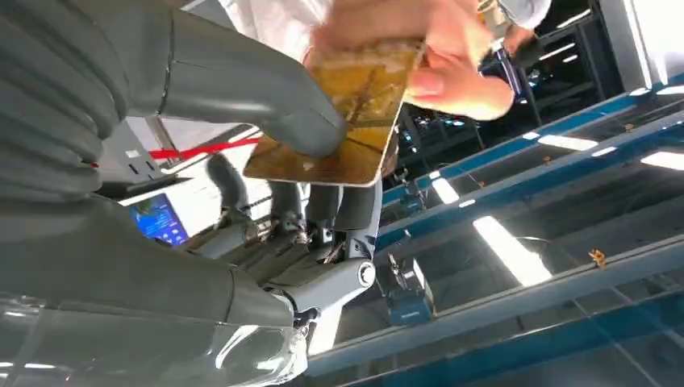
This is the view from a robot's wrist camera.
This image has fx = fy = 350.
How far into the scene is the spot at (x=542, y=357), counting from the camera? Round it.
Answer:
around 2.0 metres
How far into the scene is the spot at (x=552, y=293), counting from the camera? Round it.
Answer:
around 2.2 metres
How far into the scene is the spot at (x=121, y=169), counting from the camera? Round it.
Answer:
around 1.3 metres
How far into the scene is the spot at (x=355, y=367), counting from the camera? Round it.
Answer:
around 2.5 metres
